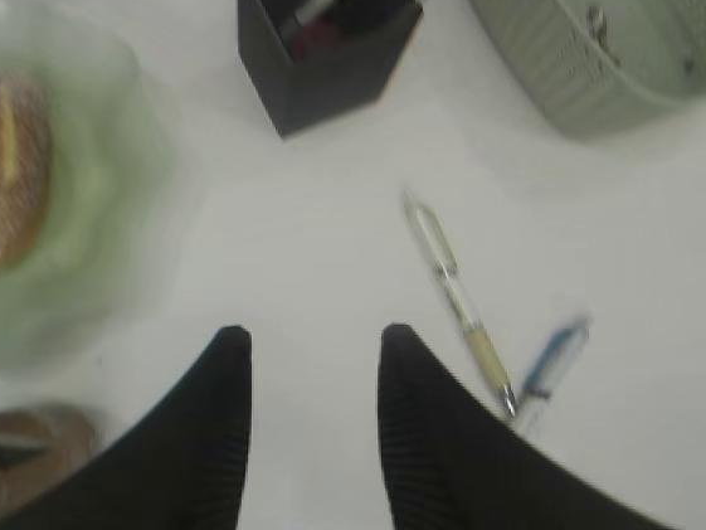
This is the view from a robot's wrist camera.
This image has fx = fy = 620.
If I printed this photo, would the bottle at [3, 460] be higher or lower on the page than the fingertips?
The bottle at [3, 460] is lower in the photo.

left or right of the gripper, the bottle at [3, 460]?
Should be left.

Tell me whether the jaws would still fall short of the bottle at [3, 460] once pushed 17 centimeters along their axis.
No

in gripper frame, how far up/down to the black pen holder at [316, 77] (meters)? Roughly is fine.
The gripper should go 0.02 meters up.

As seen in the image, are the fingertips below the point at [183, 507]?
No.

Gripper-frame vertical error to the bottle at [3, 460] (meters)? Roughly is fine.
Move 0.10 meters down.

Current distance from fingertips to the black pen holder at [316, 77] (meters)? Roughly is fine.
0.22 meters, roughly.

